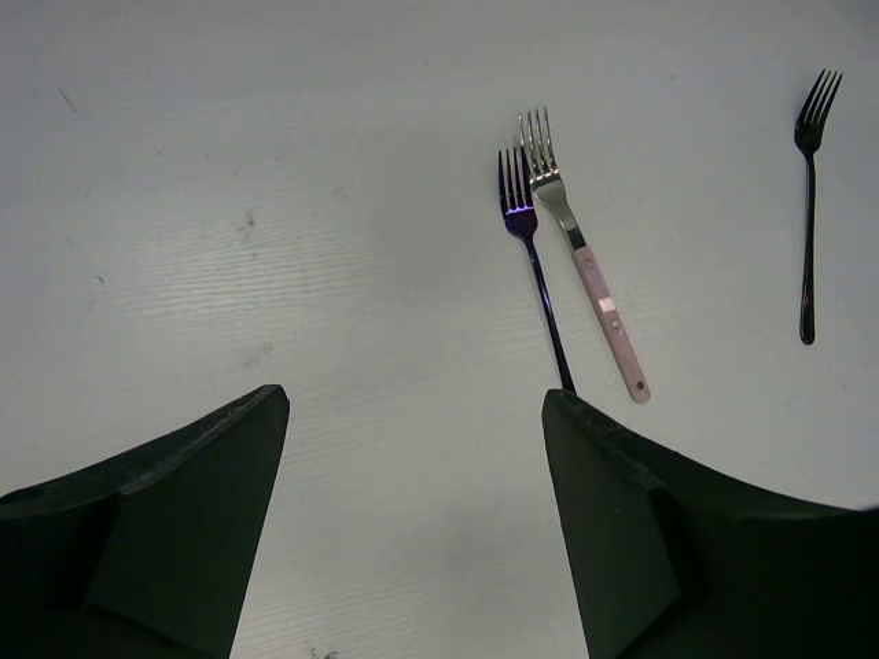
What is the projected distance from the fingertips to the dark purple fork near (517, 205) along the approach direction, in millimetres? 222 mm.
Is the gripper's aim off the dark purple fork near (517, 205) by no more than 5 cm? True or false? False.
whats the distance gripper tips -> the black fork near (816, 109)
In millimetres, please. 449 mm.
